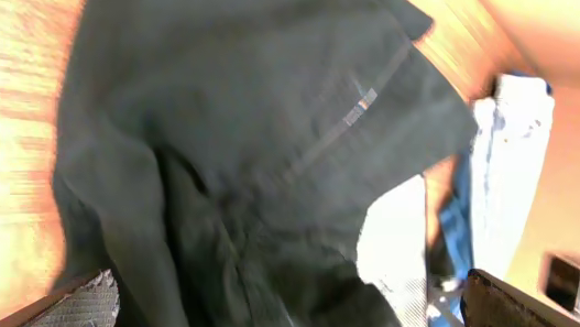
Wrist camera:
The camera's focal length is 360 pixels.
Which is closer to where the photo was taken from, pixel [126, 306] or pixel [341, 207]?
pixel [126, 306]
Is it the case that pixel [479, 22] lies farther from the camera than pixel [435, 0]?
yes
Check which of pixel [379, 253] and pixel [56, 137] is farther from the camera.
pixel [379, 253]
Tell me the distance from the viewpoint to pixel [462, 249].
about 51.9 centimetres
